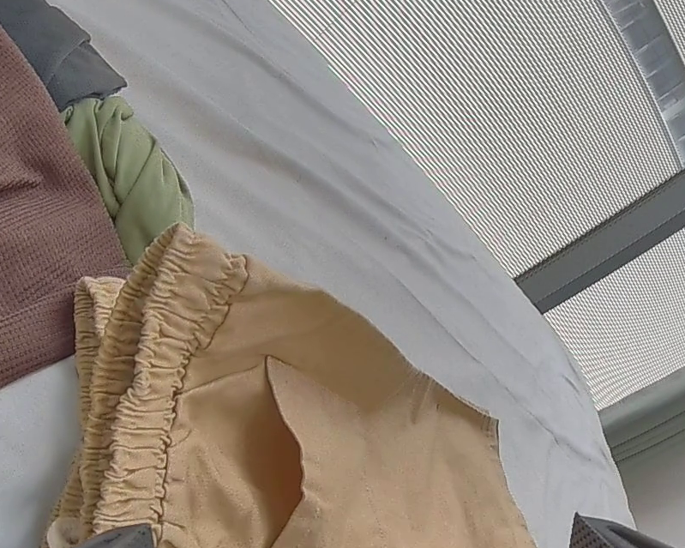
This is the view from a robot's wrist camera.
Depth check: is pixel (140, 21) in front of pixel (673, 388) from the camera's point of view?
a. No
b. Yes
b
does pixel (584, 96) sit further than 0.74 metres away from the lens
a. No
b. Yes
b
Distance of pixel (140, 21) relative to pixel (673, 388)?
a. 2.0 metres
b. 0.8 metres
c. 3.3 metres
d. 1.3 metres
a
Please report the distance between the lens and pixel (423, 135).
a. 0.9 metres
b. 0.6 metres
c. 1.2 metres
c
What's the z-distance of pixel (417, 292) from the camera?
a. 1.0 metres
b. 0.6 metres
b
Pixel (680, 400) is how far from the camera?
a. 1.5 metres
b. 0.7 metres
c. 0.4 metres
a
